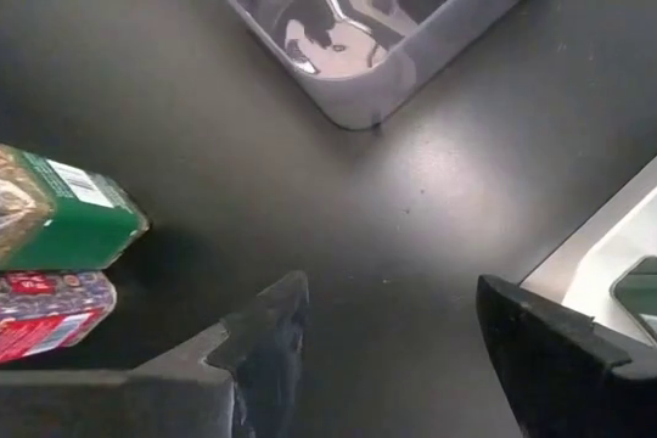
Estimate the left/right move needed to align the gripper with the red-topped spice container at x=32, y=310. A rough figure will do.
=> Should be 16 cm to the left.
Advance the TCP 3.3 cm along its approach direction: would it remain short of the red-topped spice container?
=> Yes
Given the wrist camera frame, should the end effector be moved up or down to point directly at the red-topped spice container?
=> Down, in the image.
